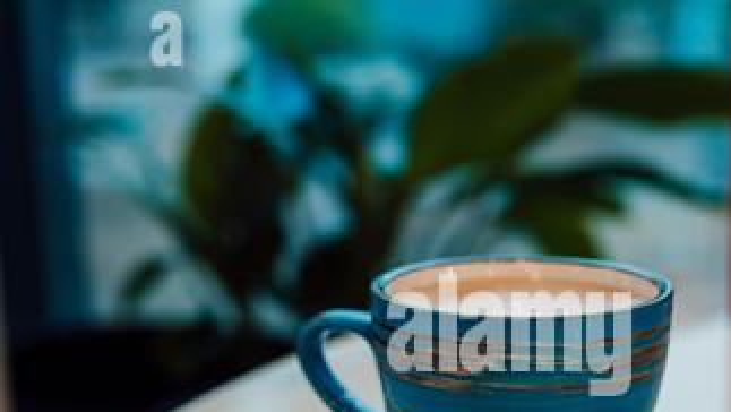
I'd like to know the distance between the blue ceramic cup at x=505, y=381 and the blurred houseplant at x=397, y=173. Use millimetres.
853 millimeters

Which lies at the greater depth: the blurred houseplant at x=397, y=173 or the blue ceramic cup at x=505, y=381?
the blurred houseplant

